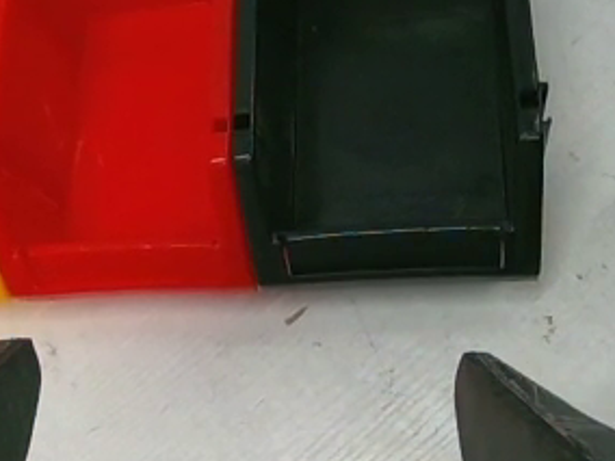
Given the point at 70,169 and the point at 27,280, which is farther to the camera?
the point at 70,169

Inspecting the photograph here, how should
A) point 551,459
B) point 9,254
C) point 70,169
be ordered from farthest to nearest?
point 70,169 → point 9,254 → point 551,459

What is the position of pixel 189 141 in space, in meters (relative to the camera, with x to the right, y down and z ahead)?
(-0.060, -0.045, 0.435)

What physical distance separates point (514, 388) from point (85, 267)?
0.29 m

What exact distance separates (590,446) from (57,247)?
32.0 cm

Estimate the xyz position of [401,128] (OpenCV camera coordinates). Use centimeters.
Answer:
(4.5, -4.9, 41.6)

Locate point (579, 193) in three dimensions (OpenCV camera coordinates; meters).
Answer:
(0.123, -0.016, 0.392)

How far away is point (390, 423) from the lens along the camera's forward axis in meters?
0.38

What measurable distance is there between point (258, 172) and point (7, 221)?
0.12 m

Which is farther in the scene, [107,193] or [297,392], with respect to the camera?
[107,193]

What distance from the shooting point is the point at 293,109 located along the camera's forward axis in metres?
0.42

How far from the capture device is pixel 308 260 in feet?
1.20

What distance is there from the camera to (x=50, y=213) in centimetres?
41.8

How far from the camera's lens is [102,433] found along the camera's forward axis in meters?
0.40

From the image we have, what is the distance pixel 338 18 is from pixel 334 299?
14.7 cm

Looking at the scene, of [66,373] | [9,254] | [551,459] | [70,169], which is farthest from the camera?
[70,169]

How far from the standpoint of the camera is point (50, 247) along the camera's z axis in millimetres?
383

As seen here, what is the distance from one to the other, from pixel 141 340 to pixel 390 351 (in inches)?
4.75

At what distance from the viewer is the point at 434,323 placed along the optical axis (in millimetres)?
385

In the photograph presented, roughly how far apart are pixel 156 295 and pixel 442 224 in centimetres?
14.9

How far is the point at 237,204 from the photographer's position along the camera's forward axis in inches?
13.93

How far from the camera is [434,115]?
415 millimetres

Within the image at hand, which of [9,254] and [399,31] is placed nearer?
[9,254]
